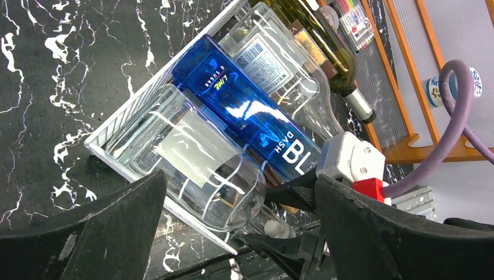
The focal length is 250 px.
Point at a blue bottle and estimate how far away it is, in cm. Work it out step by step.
Position in the image: (206, 73)
Edges: (230, 128), (265, 94)
Apparent size = √((265 − 230)² + (128 − 94)²) = 49 px
Actual size ≈ 5.8 cm
Distance = focal length × actual size / apparent size = 250 × 5.8 / 49 = 29.6 cm
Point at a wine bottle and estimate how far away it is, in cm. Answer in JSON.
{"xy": [299, 13], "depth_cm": 34.6}
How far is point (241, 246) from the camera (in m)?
0.453
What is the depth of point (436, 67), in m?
0.567
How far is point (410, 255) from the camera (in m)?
0.063
